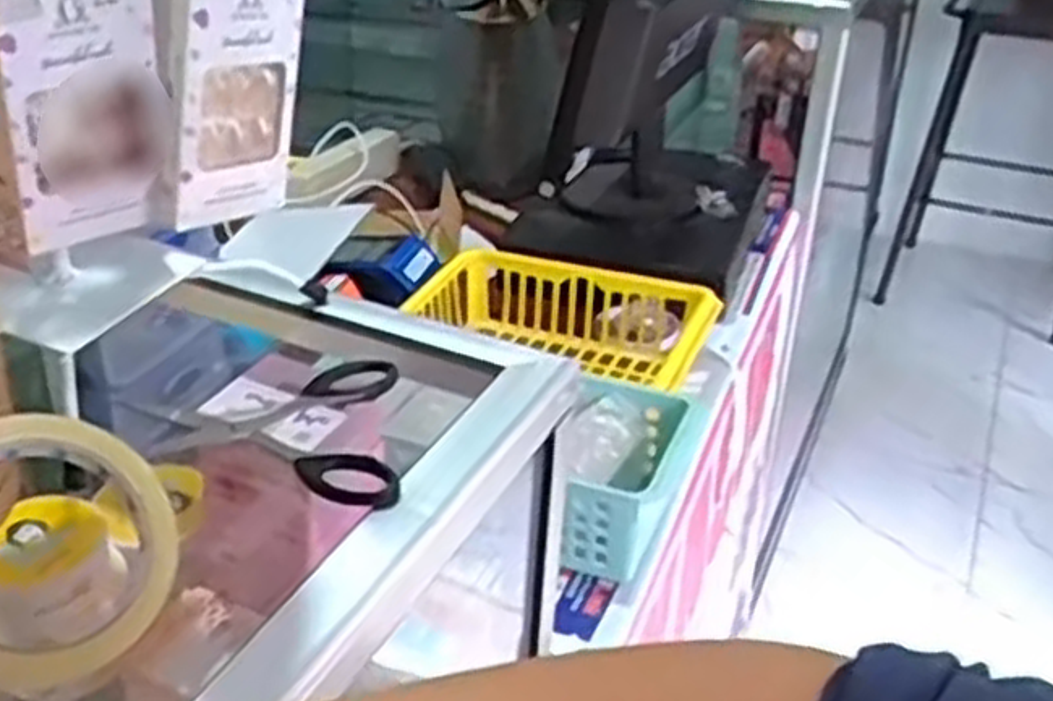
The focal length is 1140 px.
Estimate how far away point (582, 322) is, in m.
1.004
